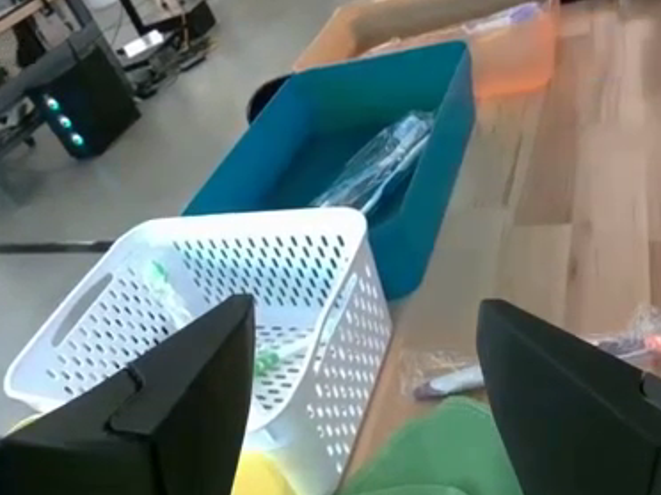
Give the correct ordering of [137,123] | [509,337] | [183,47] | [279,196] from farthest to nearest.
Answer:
[183,47], [137,123], [279,196], [509,337]

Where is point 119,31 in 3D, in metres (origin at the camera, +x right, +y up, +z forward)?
(-1.643, 1.692, 4.399)

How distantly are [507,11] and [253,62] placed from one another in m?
3.288

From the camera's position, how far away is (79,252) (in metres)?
2.519

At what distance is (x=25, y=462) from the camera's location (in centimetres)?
3.6

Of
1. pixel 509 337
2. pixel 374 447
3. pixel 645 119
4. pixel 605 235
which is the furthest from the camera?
pixel 645 119

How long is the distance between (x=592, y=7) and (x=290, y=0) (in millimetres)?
4261

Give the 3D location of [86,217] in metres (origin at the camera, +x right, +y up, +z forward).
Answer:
(-1.192, 0.148, 2.779)

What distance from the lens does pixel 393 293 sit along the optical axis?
15.09 inches

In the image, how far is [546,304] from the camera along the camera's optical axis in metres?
0.339

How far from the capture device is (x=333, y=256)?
354 millimetres

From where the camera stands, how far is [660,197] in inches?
14.54

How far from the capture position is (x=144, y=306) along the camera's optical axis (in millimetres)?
415

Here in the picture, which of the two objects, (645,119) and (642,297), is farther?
(645,119)

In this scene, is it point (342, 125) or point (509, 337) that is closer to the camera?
point (509, 337)

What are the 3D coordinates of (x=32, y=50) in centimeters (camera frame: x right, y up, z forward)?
(-181.9, 120.5, 343.3)

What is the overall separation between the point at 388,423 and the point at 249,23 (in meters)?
4.525

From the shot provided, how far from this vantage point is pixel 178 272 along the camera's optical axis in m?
0.421

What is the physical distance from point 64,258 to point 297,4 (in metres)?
2.775

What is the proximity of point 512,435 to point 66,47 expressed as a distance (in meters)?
3.790

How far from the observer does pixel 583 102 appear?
0.483 metres

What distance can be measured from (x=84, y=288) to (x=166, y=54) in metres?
4.136

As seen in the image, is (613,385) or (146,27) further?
(146,27)
